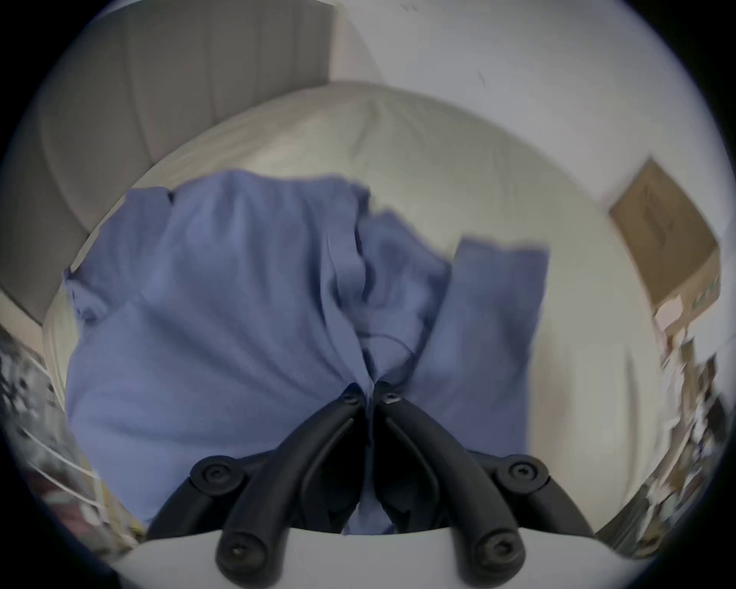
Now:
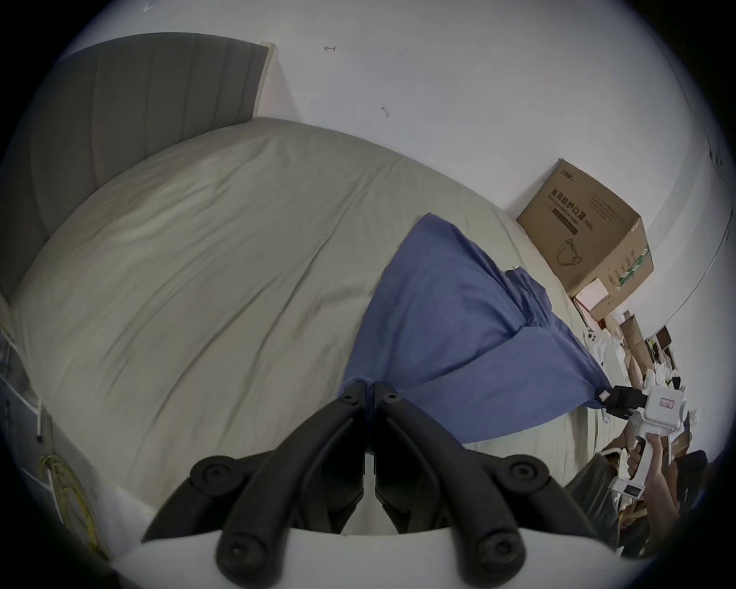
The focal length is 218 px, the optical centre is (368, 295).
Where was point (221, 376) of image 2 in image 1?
hidden
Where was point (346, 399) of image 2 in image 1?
on the gripper
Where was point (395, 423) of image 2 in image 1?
on the gripper
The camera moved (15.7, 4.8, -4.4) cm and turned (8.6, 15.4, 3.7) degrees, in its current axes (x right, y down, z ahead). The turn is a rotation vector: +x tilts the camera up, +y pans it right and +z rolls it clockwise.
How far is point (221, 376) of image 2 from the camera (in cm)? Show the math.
In image 1: hidden, so can't triangulate
Depth by eye ≈ 13.6 cm
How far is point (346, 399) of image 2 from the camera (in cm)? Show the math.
In image 1: it moves with the camera, so can't triangulate
Depth by eye ≈ 8.8 cm
